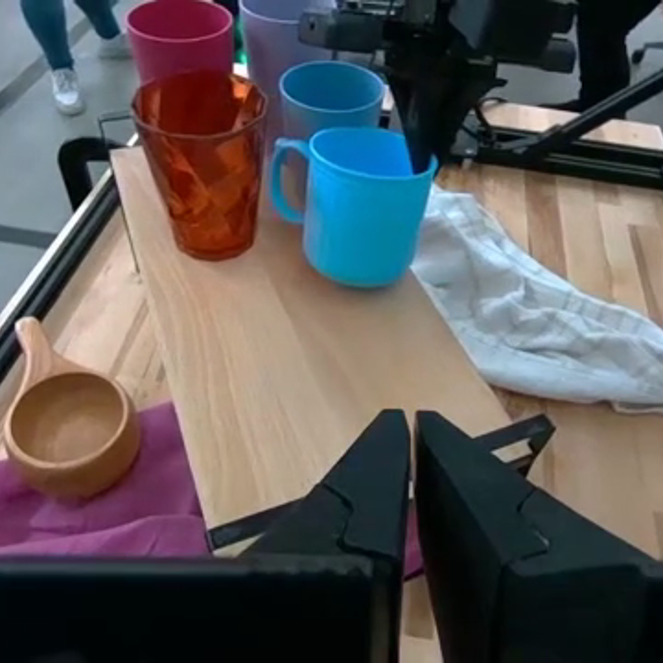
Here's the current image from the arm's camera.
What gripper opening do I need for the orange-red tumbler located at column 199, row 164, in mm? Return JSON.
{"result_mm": 74}

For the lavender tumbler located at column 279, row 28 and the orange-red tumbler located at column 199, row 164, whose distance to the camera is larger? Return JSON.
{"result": "lavender tumbler"}

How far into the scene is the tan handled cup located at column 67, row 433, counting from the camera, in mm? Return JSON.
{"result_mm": 485}

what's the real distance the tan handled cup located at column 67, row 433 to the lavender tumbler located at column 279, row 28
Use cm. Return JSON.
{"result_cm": 36.1}

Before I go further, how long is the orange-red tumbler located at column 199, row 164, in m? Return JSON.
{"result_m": 0.132}

